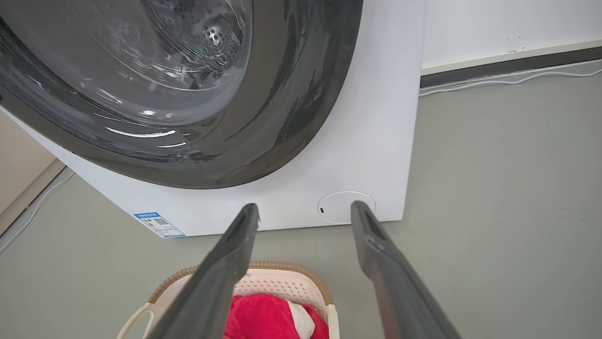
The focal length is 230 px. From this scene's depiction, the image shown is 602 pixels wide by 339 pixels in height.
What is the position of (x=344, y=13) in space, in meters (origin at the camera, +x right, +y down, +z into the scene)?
(0.036, -0.144, 0.187)

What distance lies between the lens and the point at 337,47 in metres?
0.208

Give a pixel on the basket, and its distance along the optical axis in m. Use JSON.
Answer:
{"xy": [282, 279], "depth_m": 0.367}

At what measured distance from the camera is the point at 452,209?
0.473 m

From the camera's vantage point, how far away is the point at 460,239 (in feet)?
1.407

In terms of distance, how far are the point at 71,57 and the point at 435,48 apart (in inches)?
32.99

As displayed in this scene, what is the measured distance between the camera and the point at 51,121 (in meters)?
0.314

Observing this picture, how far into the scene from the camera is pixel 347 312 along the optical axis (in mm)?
394

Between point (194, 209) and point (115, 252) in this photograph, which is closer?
point (194, 209)

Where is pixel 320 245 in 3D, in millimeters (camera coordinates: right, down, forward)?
(42, 123, 491)

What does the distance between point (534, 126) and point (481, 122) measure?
0.381 feet

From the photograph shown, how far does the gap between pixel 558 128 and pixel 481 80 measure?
27.3 centimetres

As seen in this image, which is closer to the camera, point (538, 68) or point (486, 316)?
point (486, 316)

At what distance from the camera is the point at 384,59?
0.236 m

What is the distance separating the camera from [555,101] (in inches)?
23.56

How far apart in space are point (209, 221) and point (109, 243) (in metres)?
0.418

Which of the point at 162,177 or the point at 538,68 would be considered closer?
the point at 162,177

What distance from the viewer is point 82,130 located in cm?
32.3
